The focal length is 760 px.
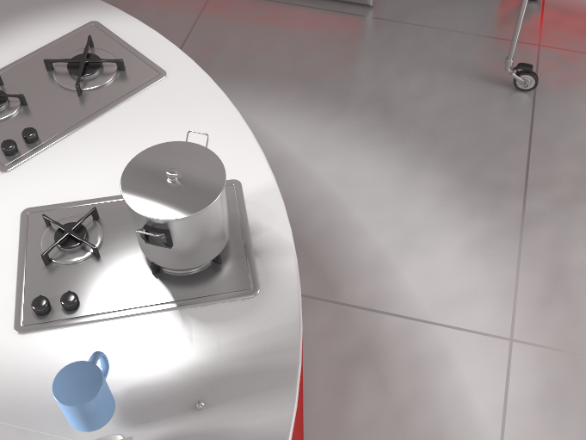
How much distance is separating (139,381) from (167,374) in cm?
5

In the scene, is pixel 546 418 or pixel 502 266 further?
pixel 502 266

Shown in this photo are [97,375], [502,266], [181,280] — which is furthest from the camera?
[502,266]

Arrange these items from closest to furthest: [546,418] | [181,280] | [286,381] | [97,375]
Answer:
[97,375]
[286,381]
[181,280]
[546,418]

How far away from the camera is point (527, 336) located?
240 centimetres

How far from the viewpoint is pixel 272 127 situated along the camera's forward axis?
9.79 feet

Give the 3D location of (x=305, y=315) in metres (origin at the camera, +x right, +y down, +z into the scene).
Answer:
(0.04, 0.31, 2.46)

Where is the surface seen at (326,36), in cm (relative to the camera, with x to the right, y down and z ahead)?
(15, -80, 333)

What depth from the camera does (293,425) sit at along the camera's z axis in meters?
1.34

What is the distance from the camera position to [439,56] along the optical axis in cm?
324

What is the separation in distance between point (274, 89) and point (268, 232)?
1647 millimetres

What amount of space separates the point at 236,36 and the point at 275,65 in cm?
26

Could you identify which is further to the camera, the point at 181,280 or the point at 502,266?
the point at 502,266

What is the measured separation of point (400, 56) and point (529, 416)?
5.41ft

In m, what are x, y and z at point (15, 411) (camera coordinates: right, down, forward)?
(-0.47, 0.33, 1.34)

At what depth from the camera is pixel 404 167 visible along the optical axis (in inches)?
112

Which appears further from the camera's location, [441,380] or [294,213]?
[294,213]

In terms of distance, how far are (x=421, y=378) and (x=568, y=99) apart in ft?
4.71

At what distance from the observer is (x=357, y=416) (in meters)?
2.25

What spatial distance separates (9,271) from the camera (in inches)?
59.8

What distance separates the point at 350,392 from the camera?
2.30 metres

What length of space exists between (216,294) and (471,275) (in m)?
1.31

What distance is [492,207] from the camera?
8.93ft
